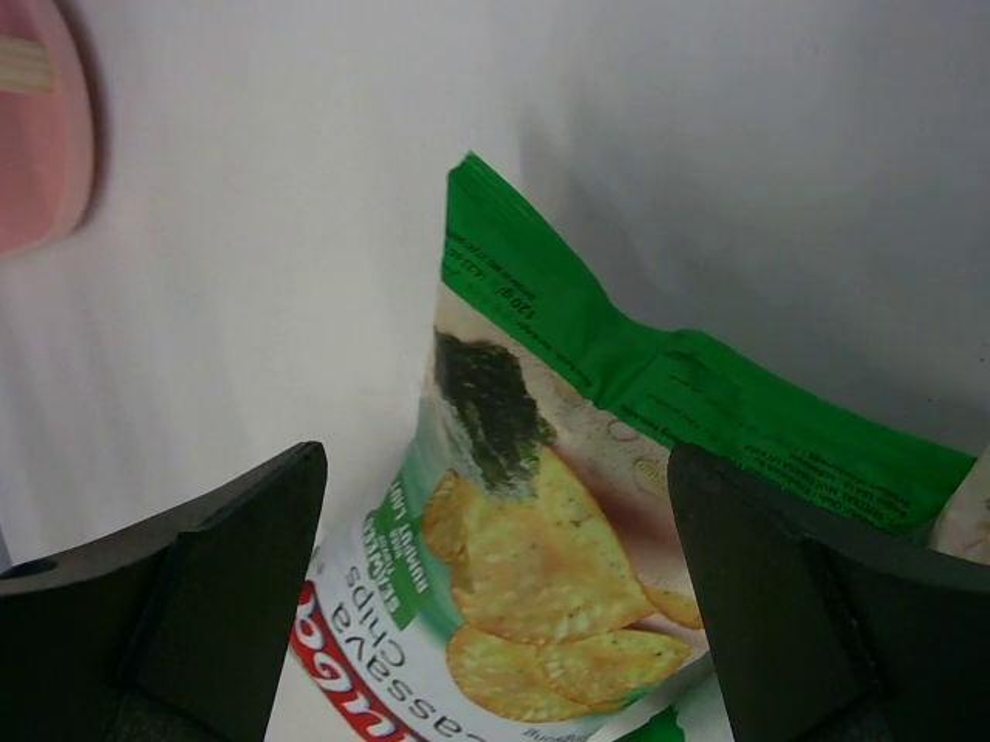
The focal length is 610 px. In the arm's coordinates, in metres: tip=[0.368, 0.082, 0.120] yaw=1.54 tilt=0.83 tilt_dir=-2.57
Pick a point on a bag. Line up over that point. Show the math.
Bag: at (503, 599)
Where the gripper would land: (549, 426)
Gap right in the picture ≈ -0.011 m
Gap up in the picture ≈ -0.054 m
Picture right, in the arm's axes = (cos(yaw), sin(yaw)) = (cos(1.54), sin(1.54)) = (0.031, 1.000)
Picture up, in the arm's axes = (-sin(yaw), cos(yaw)) = (-1.000, 0.031)
Move = gap right × picture right + gap up × picture up = -0.011 × (0.031, 1.000) + (-0.054) × (-1.000, 0.031) = (0.054, -0.013) m
Goal = tip + move = (0.368, 0.082) + (0.054, -0.013) = (0.422, 0.069) m
Distance to move = √(0.054² + (-0.013)²) = 0.056 m
Lined up already (within 0.02 m)? 0.056 ≥ 0.02, so no
